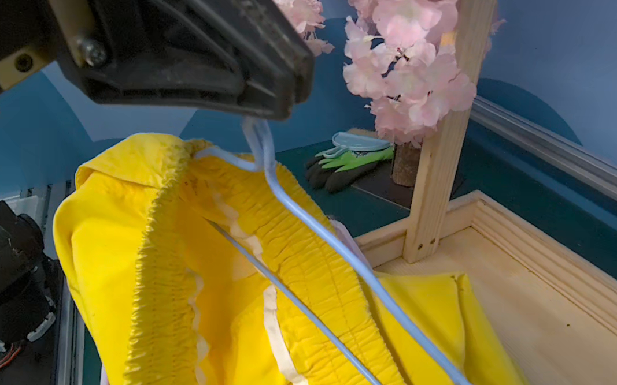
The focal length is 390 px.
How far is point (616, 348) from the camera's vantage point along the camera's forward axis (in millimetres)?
413

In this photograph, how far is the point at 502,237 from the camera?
53.6cm

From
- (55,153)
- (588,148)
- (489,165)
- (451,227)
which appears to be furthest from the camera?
(489,165)

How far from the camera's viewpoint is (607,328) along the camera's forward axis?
1.419 feet

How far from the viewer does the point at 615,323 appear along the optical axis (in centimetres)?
42.4

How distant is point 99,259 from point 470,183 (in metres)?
0.623

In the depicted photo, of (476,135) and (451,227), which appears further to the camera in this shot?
(476,135)

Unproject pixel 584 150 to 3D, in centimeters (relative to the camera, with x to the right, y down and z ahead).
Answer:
(40.5, -5.4, 59.1)

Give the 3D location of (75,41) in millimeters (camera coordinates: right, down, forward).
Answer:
(-74, -44, 126)

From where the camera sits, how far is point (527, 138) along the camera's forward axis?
660 mm

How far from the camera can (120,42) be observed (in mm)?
132

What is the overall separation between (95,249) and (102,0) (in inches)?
5.89

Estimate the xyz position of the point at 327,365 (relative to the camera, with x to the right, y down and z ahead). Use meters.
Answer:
(0.011, 0.092, 0.214)

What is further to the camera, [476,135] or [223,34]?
[476,135]

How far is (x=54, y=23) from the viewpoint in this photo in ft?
0.409

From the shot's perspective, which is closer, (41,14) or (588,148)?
(41,14)

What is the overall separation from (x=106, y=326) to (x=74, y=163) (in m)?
0.590

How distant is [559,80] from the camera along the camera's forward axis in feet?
2.106

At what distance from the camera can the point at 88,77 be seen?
0.440 ft

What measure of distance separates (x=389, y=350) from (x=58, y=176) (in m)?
0.702

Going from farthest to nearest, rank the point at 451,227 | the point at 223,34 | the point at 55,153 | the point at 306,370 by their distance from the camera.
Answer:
the point at 55,153 → the point at 451,227 → the point at 306,370 → the point at 223,34

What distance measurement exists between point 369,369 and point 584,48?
0.604 m
